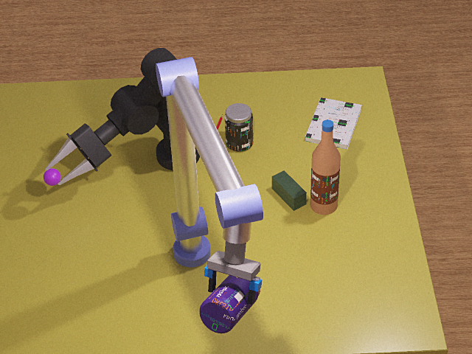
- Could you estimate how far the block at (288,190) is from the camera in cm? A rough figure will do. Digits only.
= 272
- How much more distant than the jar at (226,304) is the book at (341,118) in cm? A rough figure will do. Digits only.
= 98
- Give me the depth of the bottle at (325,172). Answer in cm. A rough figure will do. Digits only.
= 261
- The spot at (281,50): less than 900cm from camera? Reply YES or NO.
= YES
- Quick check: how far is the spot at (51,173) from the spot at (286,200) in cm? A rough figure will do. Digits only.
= 64
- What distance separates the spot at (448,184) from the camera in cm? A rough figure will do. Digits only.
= 388
